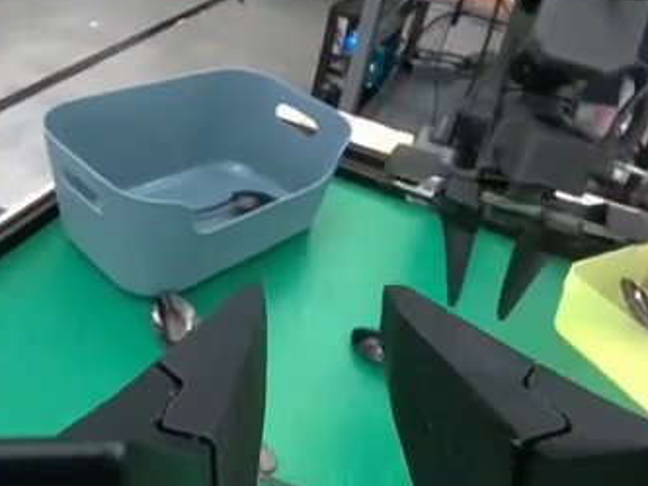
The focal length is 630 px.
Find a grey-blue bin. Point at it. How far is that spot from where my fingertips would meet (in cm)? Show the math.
Where the fingertips would meet: pixel (324, 313), depth ≈ 11.0 cm
Grey-blue bin: pixel (166, 145), depth ≈ 67.4 cm
Forward = object depth - fingertip depth = 67.4 - 11.0 = 56.4 cm
Right of the fingertips ≈ -11.6 cm
Down from the fingertips ≈ -8.1 cm
Straight-line distance = sqrt(forward^2 + right^2 + down^2) = sqrt(56.4^2 + (-11.6)^2 + (-8.1)^2) = 58.1 cm
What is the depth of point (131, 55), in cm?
300.7
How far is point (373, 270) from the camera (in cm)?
63.1
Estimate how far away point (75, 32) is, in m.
3.130
